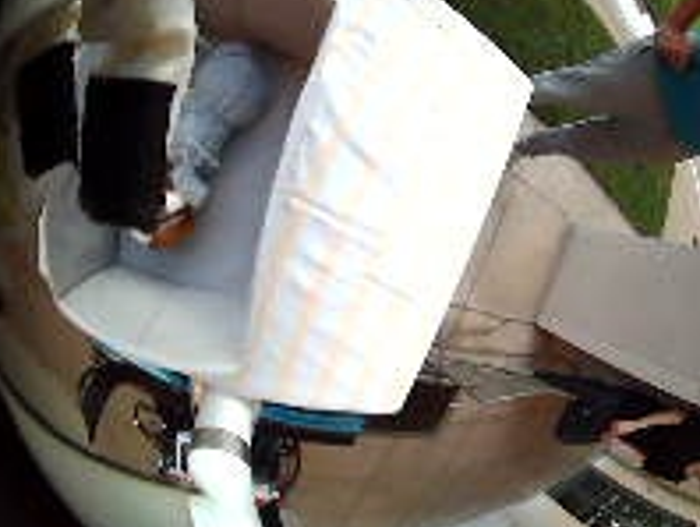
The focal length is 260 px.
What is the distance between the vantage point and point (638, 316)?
902mm

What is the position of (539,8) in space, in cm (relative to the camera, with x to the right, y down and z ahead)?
(108.3, -159.0, 84.9)

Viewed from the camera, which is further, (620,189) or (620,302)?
(620,189)

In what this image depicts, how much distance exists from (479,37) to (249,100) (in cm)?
40.2

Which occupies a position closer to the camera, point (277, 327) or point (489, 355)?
point (277, 327)

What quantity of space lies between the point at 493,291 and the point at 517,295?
0.23 m

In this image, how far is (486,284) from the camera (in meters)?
1.39

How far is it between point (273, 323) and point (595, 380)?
1968 mm

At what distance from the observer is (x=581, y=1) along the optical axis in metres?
0.81

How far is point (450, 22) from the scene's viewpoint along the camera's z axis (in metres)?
0.30

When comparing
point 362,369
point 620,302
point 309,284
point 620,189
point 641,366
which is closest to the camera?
point 309,284

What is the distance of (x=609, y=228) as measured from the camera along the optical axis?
1.55 metres

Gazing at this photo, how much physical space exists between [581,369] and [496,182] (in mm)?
1955

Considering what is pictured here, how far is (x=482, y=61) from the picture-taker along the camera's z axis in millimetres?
332

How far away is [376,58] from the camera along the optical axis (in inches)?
12.27

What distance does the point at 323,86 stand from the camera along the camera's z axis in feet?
1.04

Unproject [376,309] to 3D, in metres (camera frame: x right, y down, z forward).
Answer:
(0.040, 0.073, 0.432)

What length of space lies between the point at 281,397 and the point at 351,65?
20.69 inches

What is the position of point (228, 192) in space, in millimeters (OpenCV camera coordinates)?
(-162, -82, 339)

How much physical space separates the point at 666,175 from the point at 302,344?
423.3cm

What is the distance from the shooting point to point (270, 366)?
1.399ft

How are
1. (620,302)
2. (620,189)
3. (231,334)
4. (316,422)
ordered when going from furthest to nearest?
(620,189) > (620,302) > (316,422) > (231,334)
